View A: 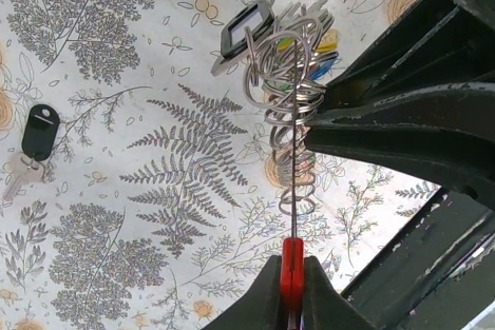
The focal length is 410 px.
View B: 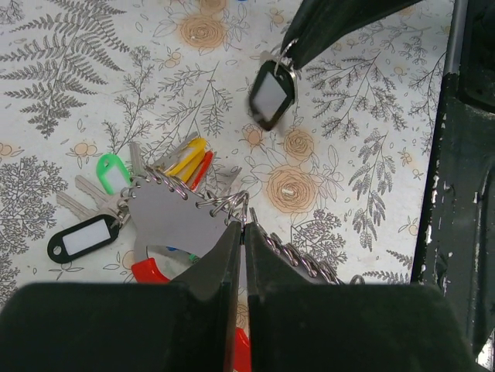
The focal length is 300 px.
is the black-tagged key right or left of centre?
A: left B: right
A
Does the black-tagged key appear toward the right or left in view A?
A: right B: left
B
